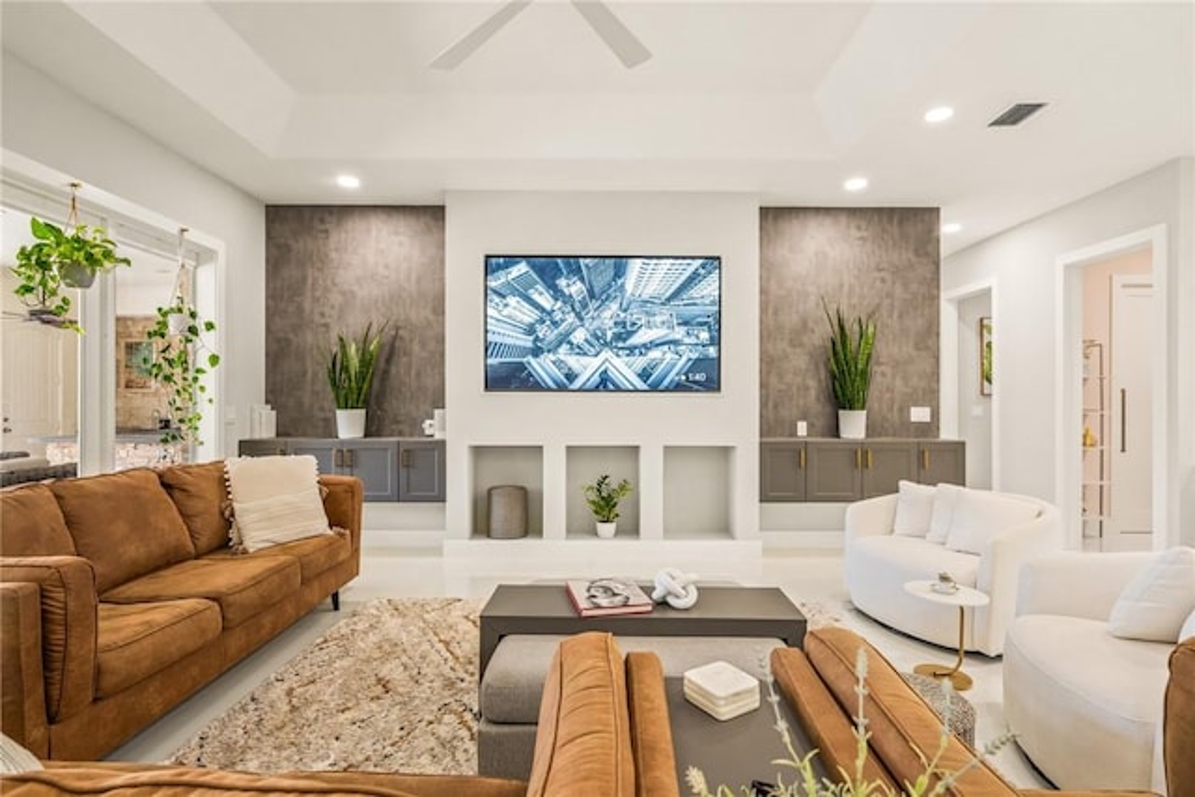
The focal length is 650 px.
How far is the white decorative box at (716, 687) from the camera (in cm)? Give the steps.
Endpoints: (682, 690), (761, 690)
Actual span ≈ 17.8 cm
Span in the image = 761 − 682 = 79 px
Depth = focal length × actual span ÷ span in the image = 650 × 17.8 ÷ 79 = 146.5 cm
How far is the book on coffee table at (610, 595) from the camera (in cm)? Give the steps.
Endpoints: (569, 599), (648, 595)
Actual span ≈ 29.6 cm
Span in the image = √((648 − 569)² + (599 − 595)²) = 79 px
Depth = focal length × actual span ÷ span in the image = 650 × 29.6 ÷ 79 = 243.5 cm
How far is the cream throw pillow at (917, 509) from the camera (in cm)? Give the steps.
Endpoints: (917, 483), (910, 537)
Actual span ≈ 30.8 cm
Span in the image = √((917 − 910)² + (537 − 483)²) = 54 px
Depth = focal length × actual span ÷ span in the image = 650 × 30.8 ÷ 54 = 370.7 cm
